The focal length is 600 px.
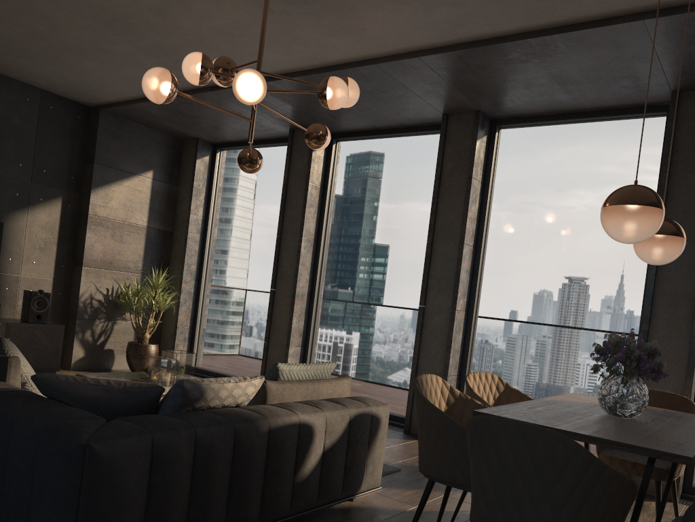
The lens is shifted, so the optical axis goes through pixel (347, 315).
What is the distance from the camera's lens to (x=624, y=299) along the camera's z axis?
487 cm

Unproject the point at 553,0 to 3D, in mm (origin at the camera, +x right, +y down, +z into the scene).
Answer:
(1216, -1862, 3539)

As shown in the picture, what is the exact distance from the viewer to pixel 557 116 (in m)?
5.23

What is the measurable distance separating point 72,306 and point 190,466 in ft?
17.5

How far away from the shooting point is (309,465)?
293 centimetres

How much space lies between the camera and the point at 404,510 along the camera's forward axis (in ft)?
11.2

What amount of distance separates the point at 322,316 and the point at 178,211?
261 cm

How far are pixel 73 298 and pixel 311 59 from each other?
404 centimetres

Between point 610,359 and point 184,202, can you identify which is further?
point 184,202

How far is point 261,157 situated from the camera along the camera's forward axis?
14.7 feet

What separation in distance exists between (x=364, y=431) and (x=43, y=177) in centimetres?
524

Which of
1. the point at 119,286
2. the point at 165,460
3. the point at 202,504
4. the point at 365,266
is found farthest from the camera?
the point at 119,286

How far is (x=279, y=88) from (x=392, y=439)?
3320 mm

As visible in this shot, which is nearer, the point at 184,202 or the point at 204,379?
the point at 204,379

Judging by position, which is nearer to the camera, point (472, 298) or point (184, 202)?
point (472, 298)

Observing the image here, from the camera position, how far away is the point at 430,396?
2.93m

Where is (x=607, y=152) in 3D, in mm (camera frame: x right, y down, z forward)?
(2175, -1364, 5009)

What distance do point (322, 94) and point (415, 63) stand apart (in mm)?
1348

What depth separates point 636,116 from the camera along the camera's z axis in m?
4.89

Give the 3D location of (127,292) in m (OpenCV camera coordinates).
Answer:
(-2.60, -0.28, 7.09)

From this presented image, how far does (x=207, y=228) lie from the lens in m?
7.80

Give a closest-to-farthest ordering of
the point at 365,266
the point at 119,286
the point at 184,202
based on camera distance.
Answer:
1. the point at 365,266
2. the point at 119,286
3. the point at 184,202

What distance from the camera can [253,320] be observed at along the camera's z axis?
728 centimetres
